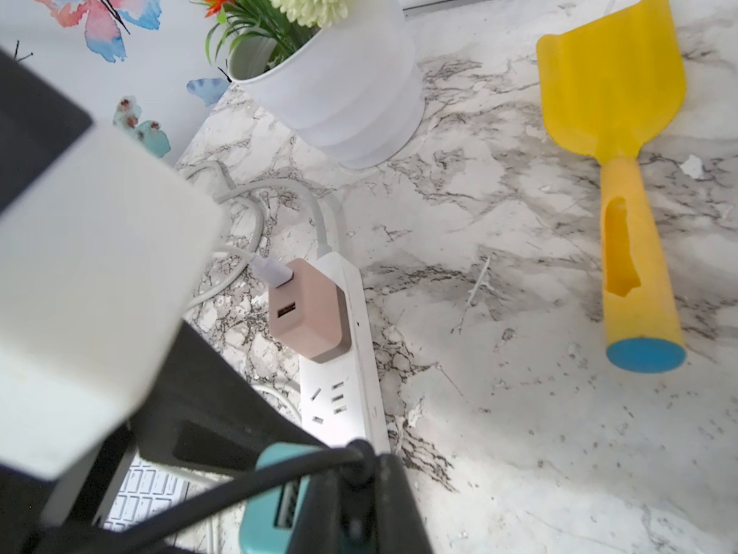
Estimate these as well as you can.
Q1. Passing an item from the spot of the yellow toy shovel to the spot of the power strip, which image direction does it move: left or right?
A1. left

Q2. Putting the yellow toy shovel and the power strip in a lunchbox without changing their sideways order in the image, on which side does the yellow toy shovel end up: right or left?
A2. right

